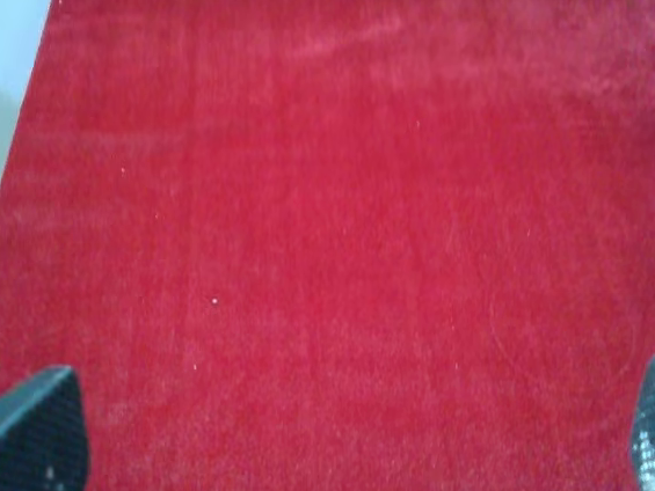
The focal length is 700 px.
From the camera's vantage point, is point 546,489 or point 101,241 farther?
point 101,241

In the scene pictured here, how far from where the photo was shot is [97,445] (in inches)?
13.91

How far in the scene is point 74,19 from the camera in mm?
526

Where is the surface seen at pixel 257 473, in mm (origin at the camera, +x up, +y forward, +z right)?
(-111, 347, -34)

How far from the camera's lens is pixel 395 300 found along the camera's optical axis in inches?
15.72

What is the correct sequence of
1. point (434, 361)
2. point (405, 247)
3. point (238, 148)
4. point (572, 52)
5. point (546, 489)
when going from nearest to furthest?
point (546, 489) < point (434, 361) < point (405, 247) < point (238, 148) < point (572, 52)

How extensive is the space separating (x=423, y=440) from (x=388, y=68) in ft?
0.88

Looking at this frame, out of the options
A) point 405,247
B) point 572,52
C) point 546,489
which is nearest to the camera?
point 546,489

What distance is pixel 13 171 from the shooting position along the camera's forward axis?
1.465 ft

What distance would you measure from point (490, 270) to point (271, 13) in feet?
0.87

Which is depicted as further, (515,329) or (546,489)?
(515,329)

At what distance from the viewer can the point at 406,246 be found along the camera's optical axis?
0.42m

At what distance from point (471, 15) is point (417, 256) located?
8.80 inches

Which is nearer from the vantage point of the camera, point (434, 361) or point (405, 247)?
point (434, 361)

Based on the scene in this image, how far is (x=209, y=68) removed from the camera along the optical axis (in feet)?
1.64

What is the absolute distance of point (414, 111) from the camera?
0.48m

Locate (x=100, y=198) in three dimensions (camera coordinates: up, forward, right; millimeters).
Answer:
(29, 436, -139)

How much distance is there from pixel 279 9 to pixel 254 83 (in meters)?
0.08

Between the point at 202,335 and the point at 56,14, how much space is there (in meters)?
0.29

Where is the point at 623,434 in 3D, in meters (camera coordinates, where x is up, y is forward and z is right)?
(-0.096, 0.358, 0.150)

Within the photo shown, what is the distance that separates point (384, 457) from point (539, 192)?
0.643 feet

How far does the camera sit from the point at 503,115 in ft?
1.57

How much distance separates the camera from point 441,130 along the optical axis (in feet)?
1.54
